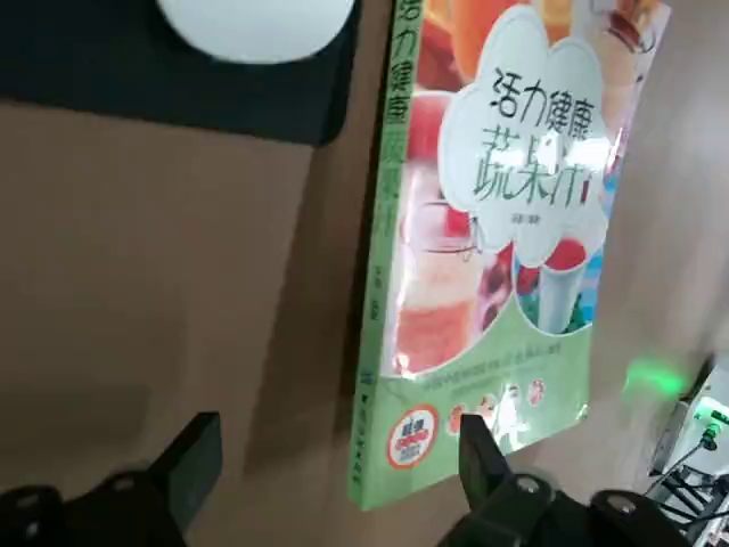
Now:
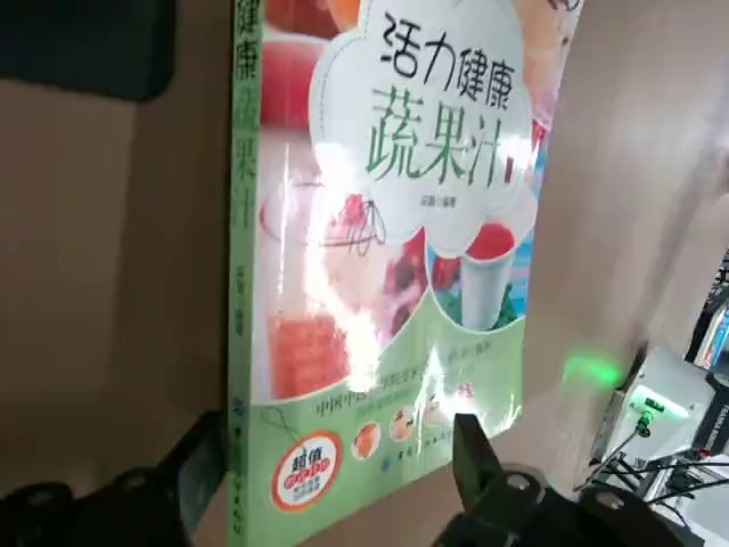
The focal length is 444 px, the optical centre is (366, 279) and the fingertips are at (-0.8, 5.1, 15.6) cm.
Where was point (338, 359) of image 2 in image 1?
[441, 346]
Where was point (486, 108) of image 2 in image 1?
[569, 139]
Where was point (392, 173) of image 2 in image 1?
[492, 195]
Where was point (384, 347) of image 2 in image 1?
[476, 340]
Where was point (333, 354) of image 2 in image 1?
[438, 342]
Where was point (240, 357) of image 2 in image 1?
[373, 337]
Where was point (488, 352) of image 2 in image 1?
[558, 353]
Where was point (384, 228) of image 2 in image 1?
[483, 240]
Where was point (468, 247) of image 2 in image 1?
[547, 259]
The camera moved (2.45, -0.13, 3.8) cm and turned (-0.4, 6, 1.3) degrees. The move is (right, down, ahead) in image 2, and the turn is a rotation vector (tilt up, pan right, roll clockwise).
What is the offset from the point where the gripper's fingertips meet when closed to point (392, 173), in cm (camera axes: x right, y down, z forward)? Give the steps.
In image 1: (492, 195)
Lens distortion: small
Corrected for the turn = (492, 195) rotated by (0.4, -6, -1.3) degrees = (441, 192)
Disparity in x = 441 − 392 = 49 px
Pixels from centre = 441 − 366 = 75 px
Depth = (focal length × move right − pixels from centre × move ahead) ÷ disparity = (444 × 2.45 − 75 × 3.8) ÷ 49 = (1087.8 − 285) ÷ 49 = 802.8 ÷ 49 = 16.4 cm
Right of the camera = (x − centre x) × depth ÷ focal length = (392 − 366) × 16.4 ÷ 444 = 1.0 cm
Down from the camera = (y − centre y) × depth ÷ focal length = (173 − 279) × 16.4 ÷ 444 = -3.9 cm
Offset = (right, down, depth) − fingertips = (1.0, -3.9, 16.4) − (-0.8, 5.1, 15.6) = (1.8, -9.0, 0.8) cm
Between the fingers? no
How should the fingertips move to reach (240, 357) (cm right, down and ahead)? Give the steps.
In image 1: (373, 337)
Lens distortion: small
Corrected for the turn = (373, 337) rotated by (0.4, -6, -1.3) degrees = (328, 334)
Disparity in x = 328 − 240 = 88 px
Pixels from centre = 328 − 366 = -38 px
Depth = (focal length × move right − pixels from centre × move ahead) ÷ disparity = (444 × 2.45 − (-38) × 3.8) ÷ 88 = (1087.8 − (-144.4)) ÷ 88 = 1232.2 ÷ 88 = 14.0 cm
Right of the camera = (x − centre x) × depth ÷ focal length = (240 − 366) × 14.0 ÷ 444 = -4.0 cm
Down from the camera = (y − centre y) × depth ÷ focal length = (357 − 279) × 14.0 ÷ 444 = 2.5 cm
Offset = (right, down, depth) − fingertips = (-4.0, 2.5, 14.0) − (-0.8, 5.1, 15.6) = (-3.2, -2.6, -1.6) cm
Between the fingers? no
